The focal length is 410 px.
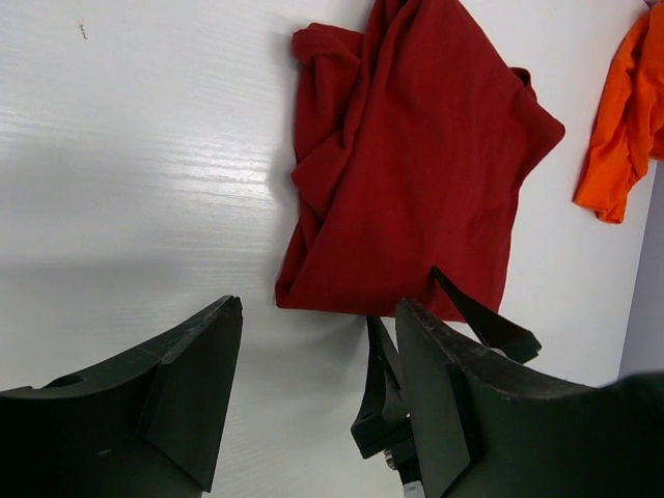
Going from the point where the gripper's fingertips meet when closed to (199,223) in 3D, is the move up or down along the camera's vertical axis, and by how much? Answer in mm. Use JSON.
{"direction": "up", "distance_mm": 34}

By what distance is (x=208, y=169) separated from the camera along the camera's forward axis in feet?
0.746

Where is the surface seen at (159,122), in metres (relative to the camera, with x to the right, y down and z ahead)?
(-0.091, -0.068, 0.208)

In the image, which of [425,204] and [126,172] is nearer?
[126,172]

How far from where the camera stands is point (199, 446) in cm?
9.7

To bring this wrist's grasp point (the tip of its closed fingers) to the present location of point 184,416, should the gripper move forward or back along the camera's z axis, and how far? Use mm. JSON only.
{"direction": "back", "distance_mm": 62}

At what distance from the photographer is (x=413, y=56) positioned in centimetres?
25.2

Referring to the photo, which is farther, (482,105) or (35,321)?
(482,105)

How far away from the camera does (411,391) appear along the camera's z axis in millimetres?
110

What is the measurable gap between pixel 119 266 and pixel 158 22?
12.4 cm

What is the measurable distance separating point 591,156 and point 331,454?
46.3 cm

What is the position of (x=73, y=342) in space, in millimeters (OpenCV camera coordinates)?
(-131, 44, 201)

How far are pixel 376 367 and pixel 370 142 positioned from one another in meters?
0.144

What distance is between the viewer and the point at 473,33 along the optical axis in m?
0.284

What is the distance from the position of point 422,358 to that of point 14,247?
0.188 meters

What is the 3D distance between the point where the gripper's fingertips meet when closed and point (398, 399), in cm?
11.4

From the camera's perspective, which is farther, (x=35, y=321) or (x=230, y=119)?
(x=230, y=119)

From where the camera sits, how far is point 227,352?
4.82 inches

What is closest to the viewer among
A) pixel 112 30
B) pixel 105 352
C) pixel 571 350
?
pixel 112 30

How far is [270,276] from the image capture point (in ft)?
0.861

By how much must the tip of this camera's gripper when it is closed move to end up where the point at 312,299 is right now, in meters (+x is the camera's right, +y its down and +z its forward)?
(-0.008, 0.013, 0.115)

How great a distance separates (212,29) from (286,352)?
201mm

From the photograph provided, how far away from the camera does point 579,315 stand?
1.900ft

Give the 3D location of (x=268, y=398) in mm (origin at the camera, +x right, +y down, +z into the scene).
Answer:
(-46, 98, 277)

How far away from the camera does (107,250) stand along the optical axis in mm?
203

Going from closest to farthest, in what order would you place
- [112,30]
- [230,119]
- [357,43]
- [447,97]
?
[112,30], [230,119], [357,43], [447,97]

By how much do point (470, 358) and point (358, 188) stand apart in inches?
7.10
